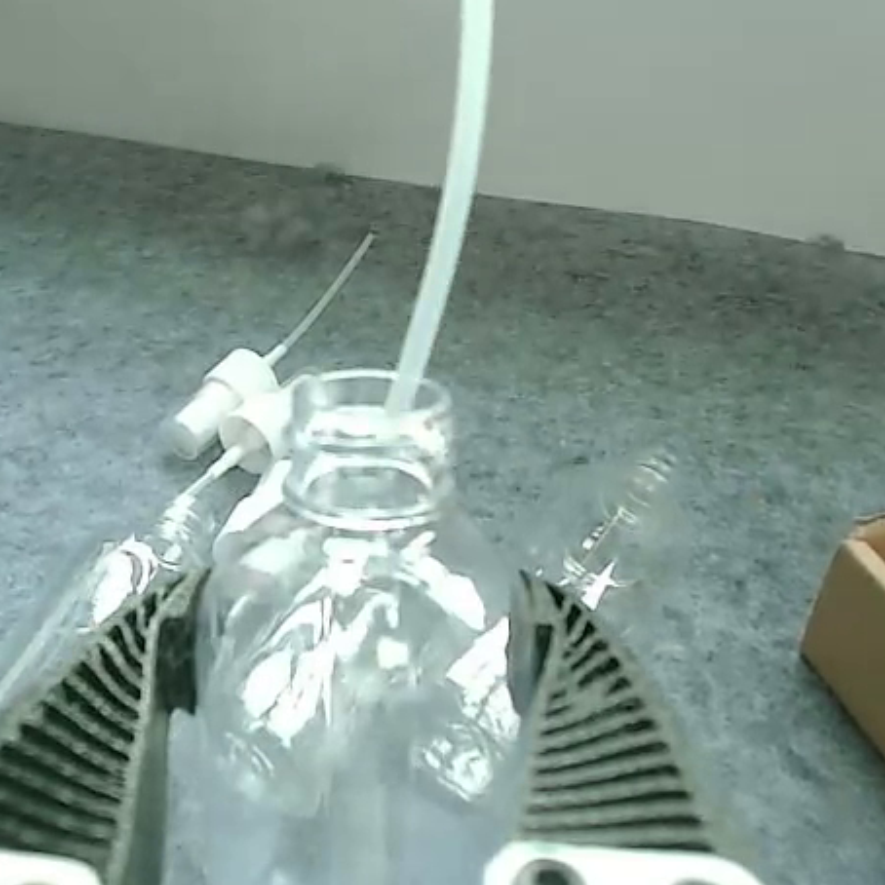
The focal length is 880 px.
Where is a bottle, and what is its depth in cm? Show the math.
Location: (342, 609)
Opposite edges: (199, 631), (509, 631)
Size in pixels = 509 - 199 = 310 px
True size ≈ 3.8 cm
Distance from the camera = focal length · true size / size in pixels = 880 · 3.8 / 310 = 10.8 cm
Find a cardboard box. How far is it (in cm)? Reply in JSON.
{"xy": [866, 638], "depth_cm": 20.1}
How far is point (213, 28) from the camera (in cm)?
46.9
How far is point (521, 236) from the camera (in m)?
0.413
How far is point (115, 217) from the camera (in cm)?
44.8
